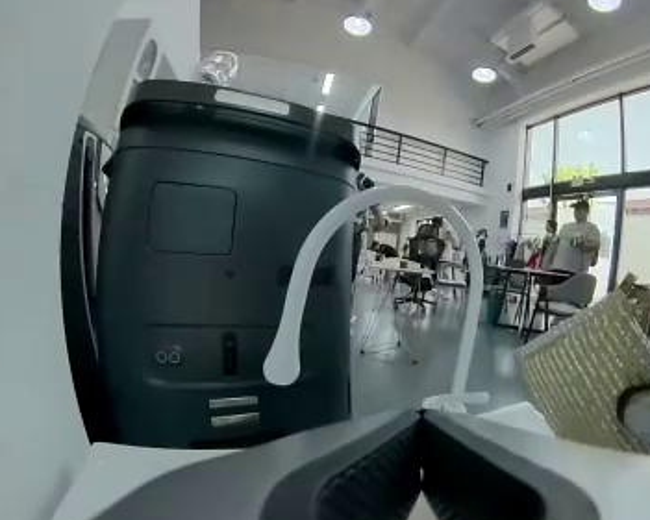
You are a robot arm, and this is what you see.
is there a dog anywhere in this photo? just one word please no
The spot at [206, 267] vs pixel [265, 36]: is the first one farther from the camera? No.
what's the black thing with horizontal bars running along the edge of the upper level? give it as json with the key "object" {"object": "railing"}
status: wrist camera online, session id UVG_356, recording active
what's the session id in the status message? the session id is UVG_356.
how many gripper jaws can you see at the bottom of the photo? there are two gripper jaws.
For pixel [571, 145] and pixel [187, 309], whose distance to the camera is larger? Pixel [571, 145].
